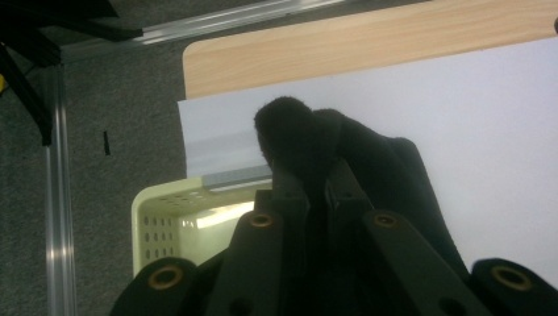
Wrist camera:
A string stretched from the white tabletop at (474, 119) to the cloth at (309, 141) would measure 33 cm.
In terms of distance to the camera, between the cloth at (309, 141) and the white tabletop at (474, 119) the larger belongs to the white tabletop.
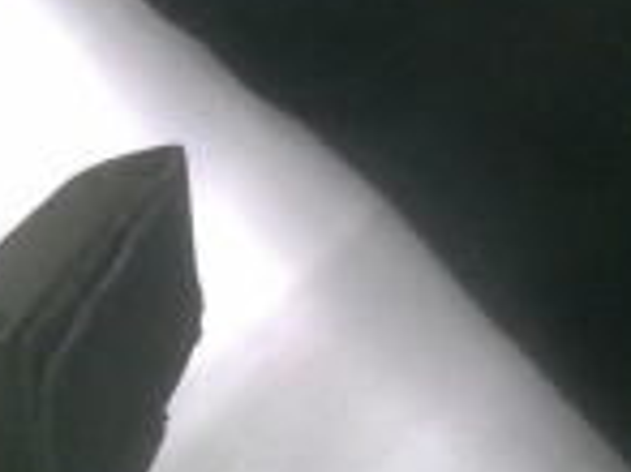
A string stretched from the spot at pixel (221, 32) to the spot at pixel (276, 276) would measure 4 cm.
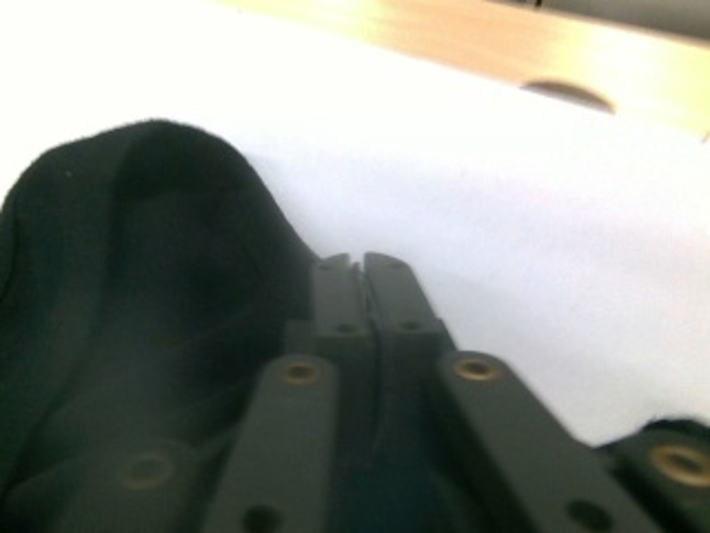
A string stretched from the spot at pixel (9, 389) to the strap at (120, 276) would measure 4 cm.
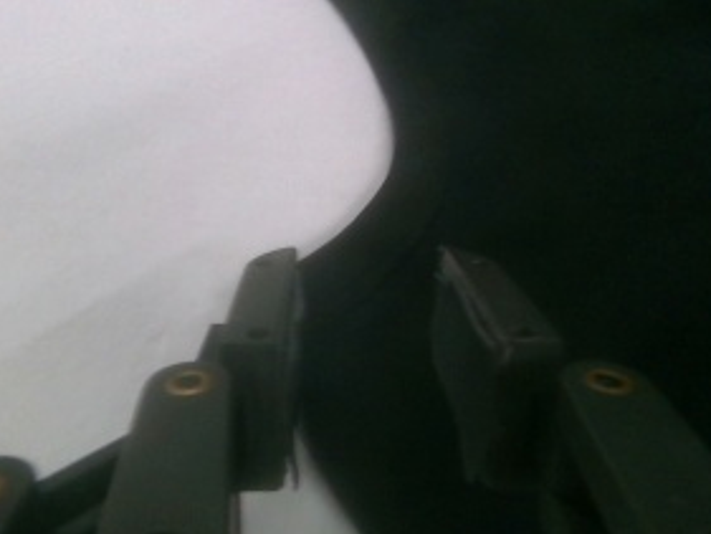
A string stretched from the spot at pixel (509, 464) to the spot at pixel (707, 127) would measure 19 cm.
